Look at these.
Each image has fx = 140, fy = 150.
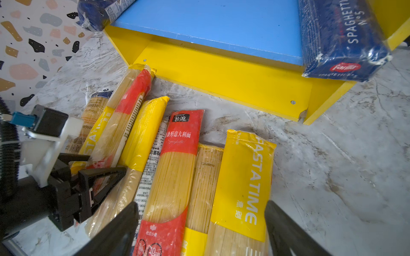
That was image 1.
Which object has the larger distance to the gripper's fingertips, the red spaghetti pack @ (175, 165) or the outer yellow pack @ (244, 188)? The red spaghetti pack.
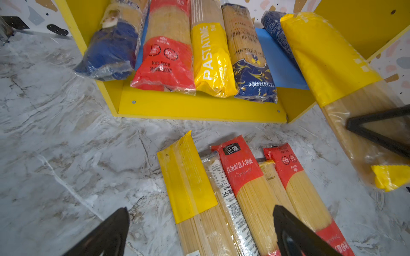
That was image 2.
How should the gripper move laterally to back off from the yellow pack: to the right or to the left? Left.
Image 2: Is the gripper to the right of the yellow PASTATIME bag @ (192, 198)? Yes.
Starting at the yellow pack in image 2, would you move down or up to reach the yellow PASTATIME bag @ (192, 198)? Down.
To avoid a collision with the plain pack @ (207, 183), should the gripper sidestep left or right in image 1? Left.
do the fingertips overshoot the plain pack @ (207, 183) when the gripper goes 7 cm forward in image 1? No.
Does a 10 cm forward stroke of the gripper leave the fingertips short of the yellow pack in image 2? Yes.
